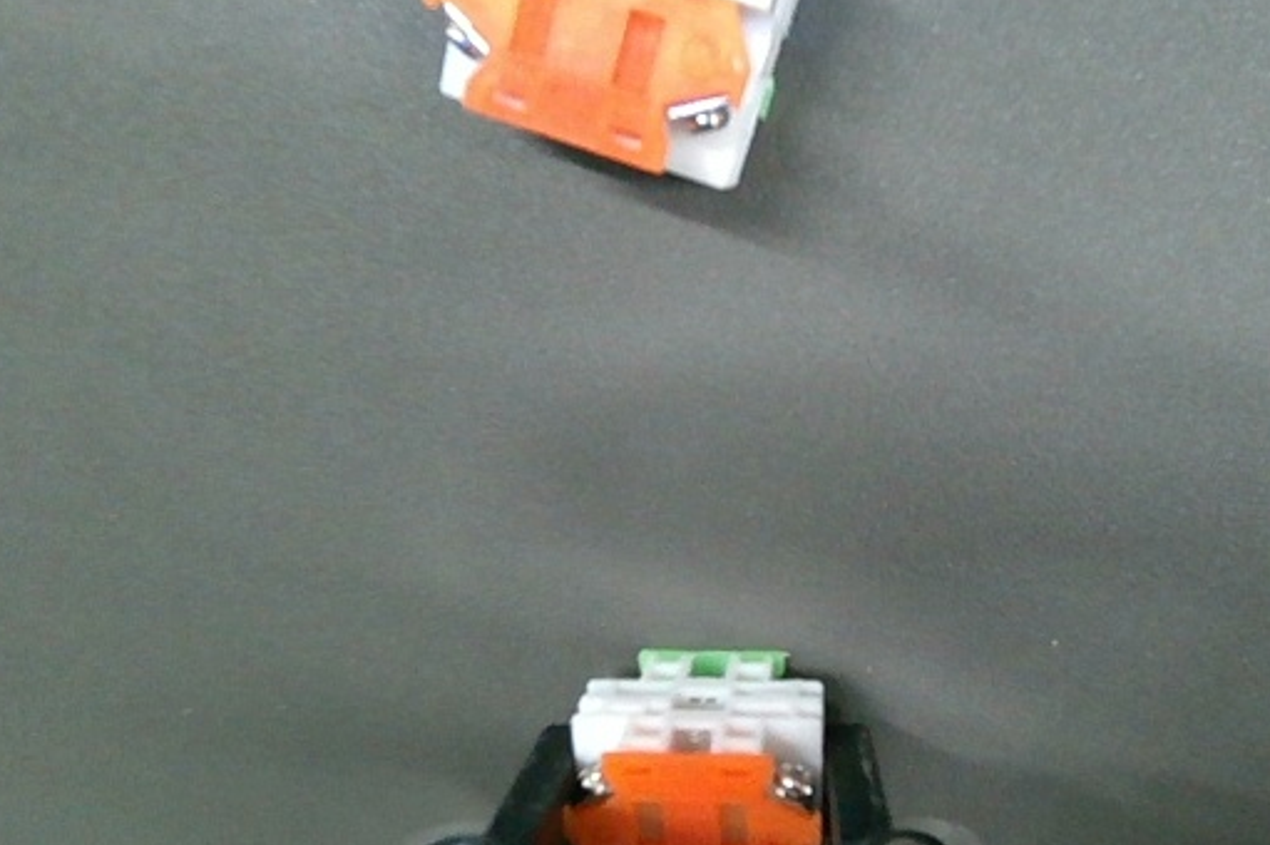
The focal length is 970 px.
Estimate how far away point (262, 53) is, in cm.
13.6
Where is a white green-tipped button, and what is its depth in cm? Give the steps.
Position in the image: (699, 796)
Edges: (572, 841), (818, 841)
Span in pixels = 818 - 572 = 246 px
Physical span: about 3.5 cm
Depth = focal length * physical span / span in pixels = 970 * 3.5 / 246 = 13.8 cm
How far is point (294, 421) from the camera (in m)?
0.153
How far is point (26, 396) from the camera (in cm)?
15.5
